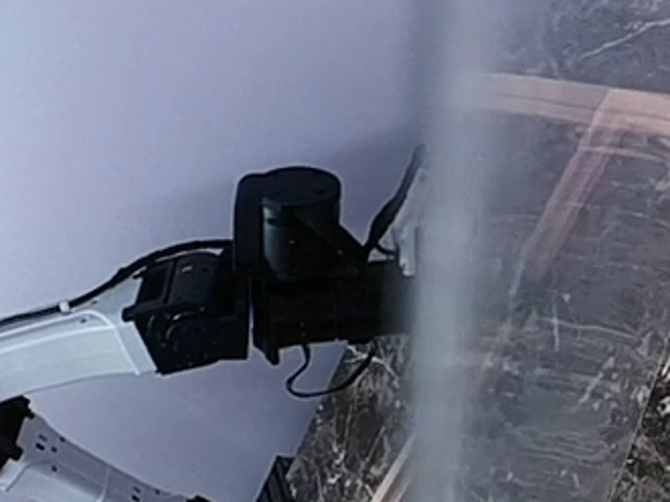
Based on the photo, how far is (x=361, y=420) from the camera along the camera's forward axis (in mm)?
713

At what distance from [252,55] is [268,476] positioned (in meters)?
0.538

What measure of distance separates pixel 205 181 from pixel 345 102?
18.9 cm

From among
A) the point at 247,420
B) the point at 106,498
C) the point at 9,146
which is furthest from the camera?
the point at 247,420

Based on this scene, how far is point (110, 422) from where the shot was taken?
82.6 centimetres

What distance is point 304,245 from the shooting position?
1.481 feet

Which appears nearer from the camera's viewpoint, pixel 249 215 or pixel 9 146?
pixel 249 215

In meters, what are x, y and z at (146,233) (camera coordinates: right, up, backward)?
(-0.221, 0.023, -0.798)

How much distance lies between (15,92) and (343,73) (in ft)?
1.264

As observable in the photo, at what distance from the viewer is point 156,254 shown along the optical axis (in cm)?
52.1

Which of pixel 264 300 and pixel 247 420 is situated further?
pixel 247 420

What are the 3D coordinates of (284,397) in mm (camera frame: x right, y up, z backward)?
(-66, -186, -873)

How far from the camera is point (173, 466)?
858 mm

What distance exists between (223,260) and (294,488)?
1.387 ft

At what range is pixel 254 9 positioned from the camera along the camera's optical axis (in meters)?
0.778

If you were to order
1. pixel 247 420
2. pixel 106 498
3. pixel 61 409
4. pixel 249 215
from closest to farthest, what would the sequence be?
pixel 249 215 → pixel 106 498 → pixel 61 409 → pixel 247 420

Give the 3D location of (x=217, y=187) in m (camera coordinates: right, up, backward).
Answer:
(-0.138, 0.075, -0.808)

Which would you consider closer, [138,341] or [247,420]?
[138,341]

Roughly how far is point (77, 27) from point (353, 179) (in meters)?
0.377

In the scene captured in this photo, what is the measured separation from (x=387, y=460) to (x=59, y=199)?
0.471m

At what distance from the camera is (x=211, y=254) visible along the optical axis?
506mm

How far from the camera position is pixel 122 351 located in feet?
1.578

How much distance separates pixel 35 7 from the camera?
71.8 cm
